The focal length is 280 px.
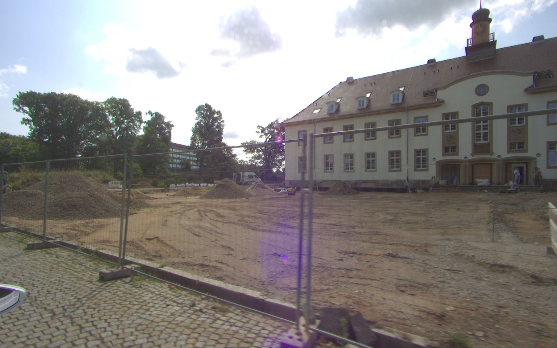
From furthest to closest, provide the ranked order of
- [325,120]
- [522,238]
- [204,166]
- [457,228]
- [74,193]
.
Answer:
[204,166]
[325,120]
[74,193]
[457,228]
[522,238]

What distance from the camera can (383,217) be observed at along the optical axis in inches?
522

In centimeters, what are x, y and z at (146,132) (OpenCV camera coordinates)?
(-3701, -1269, 7957)

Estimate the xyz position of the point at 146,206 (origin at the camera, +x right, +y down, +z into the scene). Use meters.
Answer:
(-9.30, 1.81, 19.99)

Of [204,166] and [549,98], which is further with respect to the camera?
[204,166]

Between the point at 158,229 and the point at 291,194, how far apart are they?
824 inches

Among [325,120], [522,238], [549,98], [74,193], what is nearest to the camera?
[522,238]

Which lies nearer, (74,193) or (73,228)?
(73,228)

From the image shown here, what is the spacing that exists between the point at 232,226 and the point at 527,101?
3255 centimetres

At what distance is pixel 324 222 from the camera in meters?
12.5

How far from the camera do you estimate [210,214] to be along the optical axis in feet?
50.9

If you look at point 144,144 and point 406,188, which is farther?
point 144,144

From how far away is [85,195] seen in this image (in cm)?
1505

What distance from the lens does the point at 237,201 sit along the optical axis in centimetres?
2385

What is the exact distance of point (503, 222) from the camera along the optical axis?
11093 millimetres

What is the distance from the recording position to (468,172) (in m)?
30.8

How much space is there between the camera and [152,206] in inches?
806

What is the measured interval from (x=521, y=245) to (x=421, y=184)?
1113 inches

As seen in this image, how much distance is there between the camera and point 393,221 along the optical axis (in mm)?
12426

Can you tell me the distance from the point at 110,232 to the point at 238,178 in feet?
164

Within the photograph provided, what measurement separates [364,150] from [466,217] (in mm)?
24741

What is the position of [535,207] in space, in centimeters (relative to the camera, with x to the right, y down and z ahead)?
(1369, 143, 1522)

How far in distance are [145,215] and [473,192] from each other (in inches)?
1168
